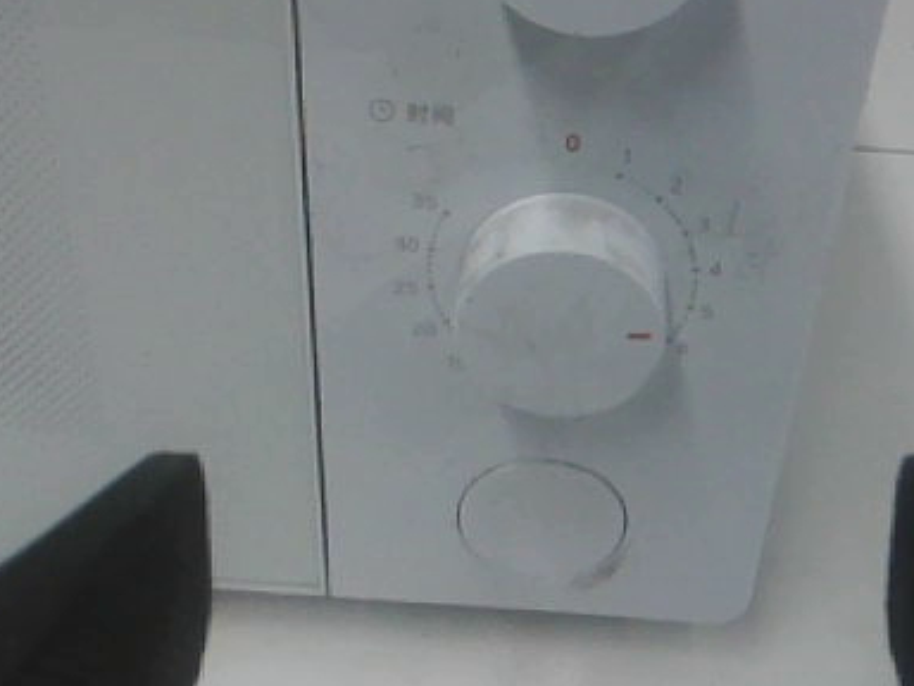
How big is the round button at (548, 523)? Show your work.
True size ≈ 3.6 cm
Edge pixels: (462, 494), (620, 547)
Apparent size = √((620 − 462)² + (547 − 494)²) = 167 px
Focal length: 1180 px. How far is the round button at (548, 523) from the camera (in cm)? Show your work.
Depth = focal length × true size ÷ apparent size = 1180 × 3.6 ÷ 167 = 25.4 cm
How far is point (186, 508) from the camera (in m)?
0.109
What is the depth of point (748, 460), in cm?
24.0
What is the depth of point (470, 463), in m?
0.242
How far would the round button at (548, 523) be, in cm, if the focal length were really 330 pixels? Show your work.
Depth = focal length × true size ÷ apparent size = 330 × 3.6 ÷ 167 = 7.1 cm
